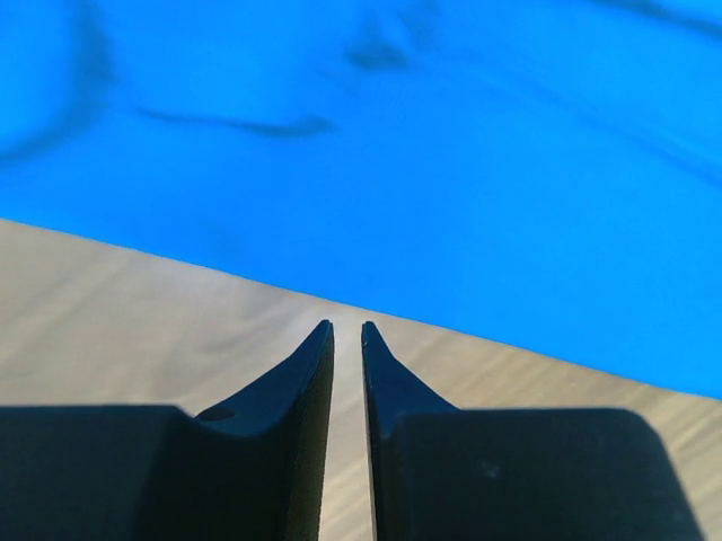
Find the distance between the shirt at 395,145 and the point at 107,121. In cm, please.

9.9

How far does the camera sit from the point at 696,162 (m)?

0.176

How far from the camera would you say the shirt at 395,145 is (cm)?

16.1

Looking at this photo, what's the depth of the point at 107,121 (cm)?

14.8

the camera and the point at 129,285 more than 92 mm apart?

yes

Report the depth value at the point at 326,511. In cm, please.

22.6

